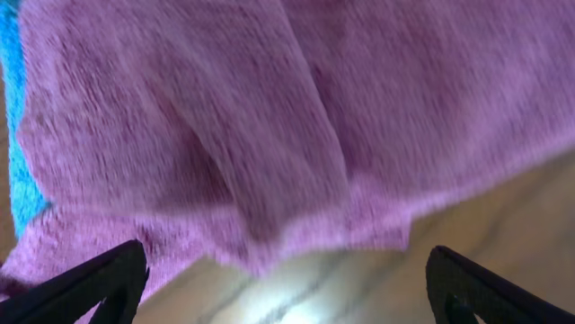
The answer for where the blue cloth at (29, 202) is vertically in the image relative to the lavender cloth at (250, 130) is down.
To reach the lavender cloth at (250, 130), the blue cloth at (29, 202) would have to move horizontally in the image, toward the right.
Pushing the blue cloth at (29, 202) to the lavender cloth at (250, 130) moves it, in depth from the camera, closer
